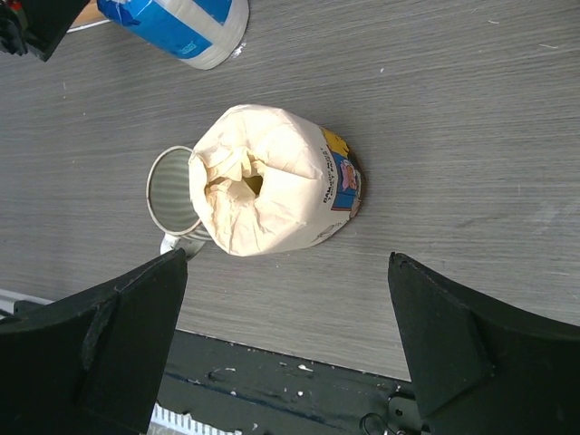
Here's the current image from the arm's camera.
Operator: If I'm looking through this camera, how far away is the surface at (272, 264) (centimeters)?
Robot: 38 centimeters
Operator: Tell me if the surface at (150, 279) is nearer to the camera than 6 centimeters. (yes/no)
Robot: no
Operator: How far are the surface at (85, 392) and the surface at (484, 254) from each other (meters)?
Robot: 0.30 meters
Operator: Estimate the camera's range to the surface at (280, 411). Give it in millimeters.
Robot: 376 millimeters
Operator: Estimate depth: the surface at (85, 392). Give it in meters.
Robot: 0.08 meters
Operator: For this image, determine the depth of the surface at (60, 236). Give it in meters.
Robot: 0.54 meters
